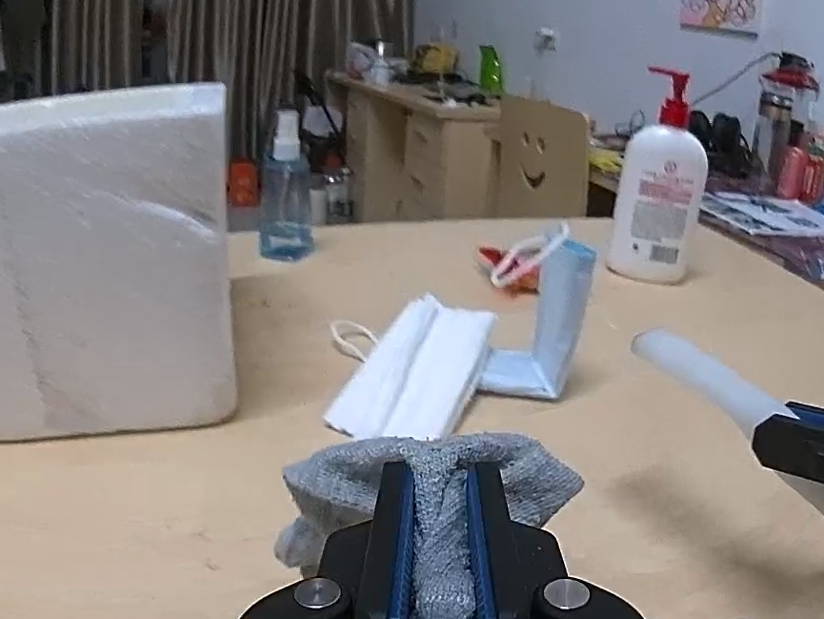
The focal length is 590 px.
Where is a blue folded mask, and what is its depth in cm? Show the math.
Position in the image: (549, 340)
Edge pixels: (515, 396), (581, 242)
Apparent size = √((581 - 515)² + (396 - 242)²) = 168 px
Real size ≈ 9.5 cm
Distance = focal length · real size / apparent size = 590 · 9.5 / 168 = 33.4 cm
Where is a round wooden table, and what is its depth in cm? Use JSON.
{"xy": [51, 550], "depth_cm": 19.6}
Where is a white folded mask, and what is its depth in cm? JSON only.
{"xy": [415, 369], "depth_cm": 31.6}
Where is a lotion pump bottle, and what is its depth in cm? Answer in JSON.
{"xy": [657, 196], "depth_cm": 48.3}
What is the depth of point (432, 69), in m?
2.719
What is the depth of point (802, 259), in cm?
66.4
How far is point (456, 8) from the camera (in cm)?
272.2
